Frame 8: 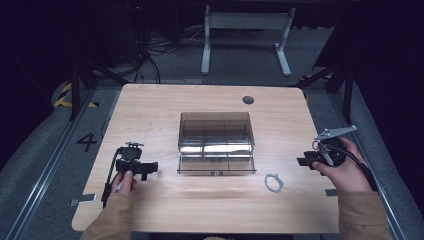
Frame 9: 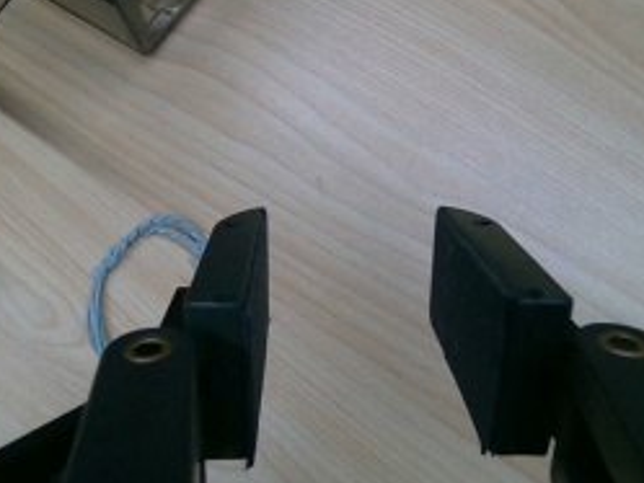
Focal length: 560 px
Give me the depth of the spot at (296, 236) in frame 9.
approx. 21.9 cm
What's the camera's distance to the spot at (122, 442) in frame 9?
approx. 5.4 cm
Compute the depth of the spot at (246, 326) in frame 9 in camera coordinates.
approx. 7.4 cm
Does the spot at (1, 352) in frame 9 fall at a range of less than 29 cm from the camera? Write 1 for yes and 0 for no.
1
